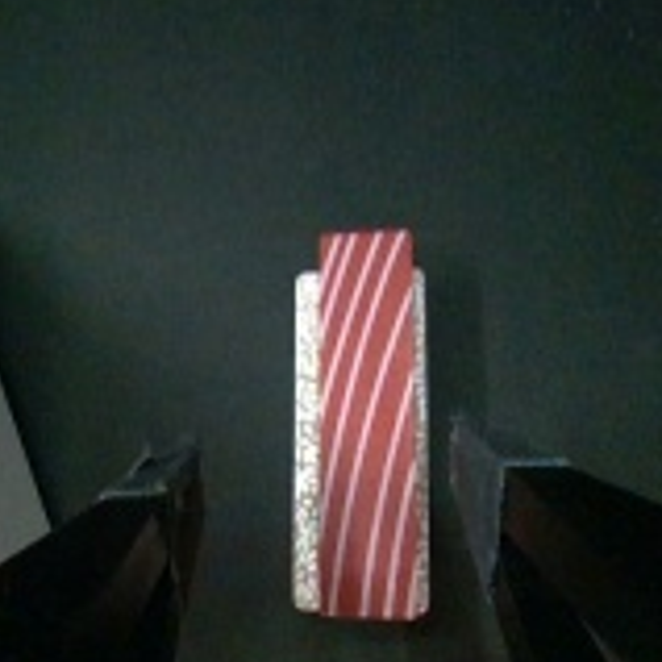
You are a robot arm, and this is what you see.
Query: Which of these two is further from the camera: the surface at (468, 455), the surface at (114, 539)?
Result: The surface at (468, 455)
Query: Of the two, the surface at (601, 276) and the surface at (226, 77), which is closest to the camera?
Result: The surface at (601, 276)
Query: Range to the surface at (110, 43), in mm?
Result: 218 mm
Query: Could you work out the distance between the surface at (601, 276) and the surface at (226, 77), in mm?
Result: 120 mm
